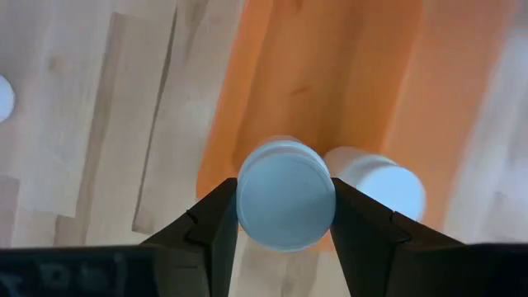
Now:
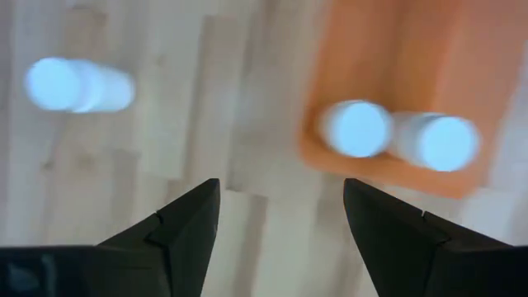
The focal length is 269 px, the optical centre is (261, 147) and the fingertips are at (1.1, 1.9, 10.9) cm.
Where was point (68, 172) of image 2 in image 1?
out of view
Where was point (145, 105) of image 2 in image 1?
[30, 120]
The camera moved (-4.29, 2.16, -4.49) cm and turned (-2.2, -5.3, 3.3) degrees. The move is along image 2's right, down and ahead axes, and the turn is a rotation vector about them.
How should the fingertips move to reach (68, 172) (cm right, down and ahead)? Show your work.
In image 1: out of view, so can't triangulate
Depth by eye ≈ 27.2 cm
Right of the camera ≈ -19.8 cm
Down from the camera ≈ 2.6 cm
Offset = (right, down, depth) - fingertips = (-19.8, 2.6, 27.2) - (1.1, 1.9, 10.9) = (-20.9, 0.7, 16.3) cm
Would the fingertips close on that exact spot? no
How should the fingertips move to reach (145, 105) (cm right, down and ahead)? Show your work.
In image 1: (30, 120)
Lens distortion: small
Corrected for the turn = (30, 120) rotated by (2.2, 5.3, -3.3) degrees = (68, 124)
Shift in x = 68 - 145 = -77 px
Pixels from centre = 68 - 261 = -193 px
Depth = (focal length * move right - pixels from centre * move ahead) / shift = (269 * (-4.29) - (-193) * (-4.49)) / (-77) = (-1154.01 - 866.57) / (-77) = -2020.58 / (-77) = 26.2 cm
Right of the camera = (x - centre x) * depth / focal length = (145 - 261) * 26.2 / 269 = -11.3 cm
Down from the camera = (y - centre y) * depth / focal length = (105 - 147) * 26.2 / 269 = -4.1 cm
Offset = (right, down, depth) - fingertips = (-11.3, -4.1, 26.2) - (1.1, 1.9, 10.9) = (-12.4, -6.0, 15.3) cm
Would the fingertips close on that exact spot? no
